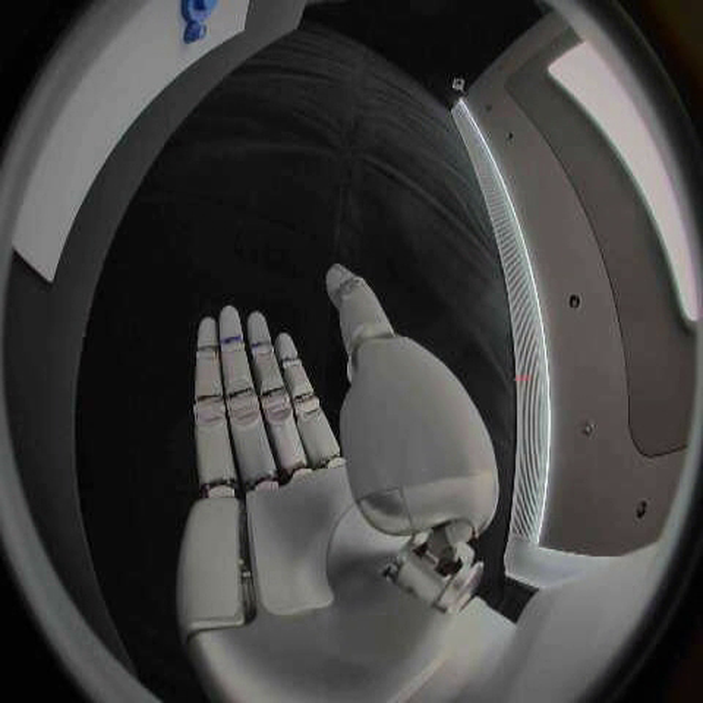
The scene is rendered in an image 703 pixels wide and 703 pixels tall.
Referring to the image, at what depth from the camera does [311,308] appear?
57.5 cm

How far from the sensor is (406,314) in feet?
2.528

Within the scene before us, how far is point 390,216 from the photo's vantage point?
806mm

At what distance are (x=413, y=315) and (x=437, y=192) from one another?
2.642 feet

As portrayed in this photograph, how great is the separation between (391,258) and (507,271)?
1.287 m

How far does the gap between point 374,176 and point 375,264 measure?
1.346 feet

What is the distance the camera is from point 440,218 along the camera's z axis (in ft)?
3.250

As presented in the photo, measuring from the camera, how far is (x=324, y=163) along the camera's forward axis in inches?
26.46

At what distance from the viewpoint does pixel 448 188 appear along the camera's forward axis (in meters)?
1.128

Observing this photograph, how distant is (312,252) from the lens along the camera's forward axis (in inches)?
23.54

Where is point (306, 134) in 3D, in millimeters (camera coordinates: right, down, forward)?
(-171, -755, 650)

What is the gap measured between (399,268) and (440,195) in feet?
2.339

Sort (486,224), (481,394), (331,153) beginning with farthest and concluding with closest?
(486,224)
(481,394)
(331,153)

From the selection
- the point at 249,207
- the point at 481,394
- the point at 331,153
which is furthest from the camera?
the point at 481,394

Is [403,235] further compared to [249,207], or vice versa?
[403,235]

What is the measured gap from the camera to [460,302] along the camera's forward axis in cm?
95.1

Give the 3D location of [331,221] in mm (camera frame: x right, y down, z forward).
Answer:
(-51, -368, 647)

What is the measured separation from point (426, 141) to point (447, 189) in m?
0.433

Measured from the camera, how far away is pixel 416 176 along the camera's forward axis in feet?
3.178

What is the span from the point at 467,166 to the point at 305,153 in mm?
1869

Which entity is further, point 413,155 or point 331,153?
point 413,155

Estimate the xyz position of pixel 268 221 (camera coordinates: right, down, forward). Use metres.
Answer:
(-0.242, -0.322, 0.539)

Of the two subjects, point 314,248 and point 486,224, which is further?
point 486,224
